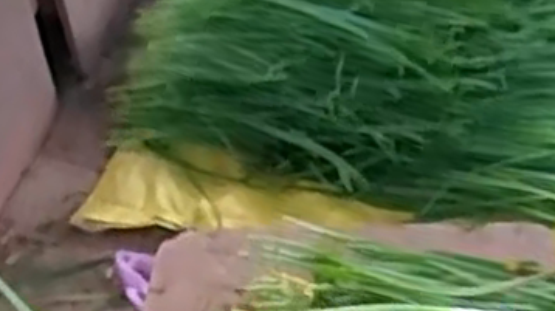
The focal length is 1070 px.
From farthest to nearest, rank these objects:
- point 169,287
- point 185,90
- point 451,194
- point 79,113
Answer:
point 79,113
point 185,90
point 451,194
point 169,287

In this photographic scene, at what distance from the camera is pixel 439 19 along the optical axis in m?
1.132

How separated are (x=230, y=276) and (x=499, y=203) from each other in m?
0.383

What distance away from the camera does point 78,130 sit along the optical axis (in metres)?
1.320

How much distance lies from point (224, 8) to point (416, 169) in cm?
32.7

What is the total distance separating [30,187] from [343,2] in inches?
15.96

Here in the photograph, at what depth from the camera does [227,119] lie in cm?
118.1

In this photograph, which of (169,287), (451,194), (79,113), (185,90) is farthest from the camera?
(79,113)

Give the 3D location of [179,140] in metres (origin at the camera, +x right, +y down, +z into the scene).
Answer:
(-0.111, -0.018, 1.239)

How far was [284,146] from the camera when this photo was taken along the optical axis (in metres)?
1.145

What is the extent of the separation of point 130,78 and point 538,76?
468 millimetres

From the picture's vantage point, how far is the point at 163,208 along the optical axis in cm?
115.9

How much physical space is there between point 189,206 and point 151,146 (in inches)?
4.57

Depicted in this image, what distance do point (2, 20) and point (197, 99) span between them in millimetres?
218

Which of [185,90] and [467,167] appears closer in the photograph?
[467,167]

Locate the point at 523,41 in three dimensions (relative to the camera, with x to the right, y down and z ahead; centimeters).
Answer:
(27.2, -12.7, 116.2)

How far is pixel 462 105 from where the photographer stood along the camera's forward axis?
1089 millimetres

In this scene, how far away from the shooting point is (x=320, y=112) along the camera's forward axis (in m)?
1.125

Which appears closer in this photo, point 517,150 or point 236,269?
point 236,269

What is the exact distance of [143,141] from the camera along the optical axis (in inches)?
48.89

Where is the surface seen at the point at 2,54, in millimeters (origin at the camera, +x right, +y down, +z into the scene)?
(-287, -106, 1163)

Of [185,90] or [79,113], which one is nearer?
[185,90]

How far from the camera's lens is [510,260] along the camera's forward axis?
0.758 m
